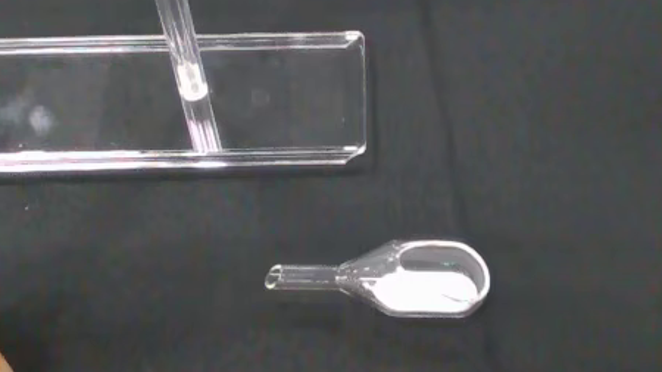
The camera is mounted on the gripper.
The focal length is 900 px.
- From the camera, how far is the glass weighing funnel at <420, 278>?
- approximately 43 centimeters
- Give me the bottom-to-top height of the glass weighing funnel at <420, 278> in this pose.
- approximately 2 centimeters
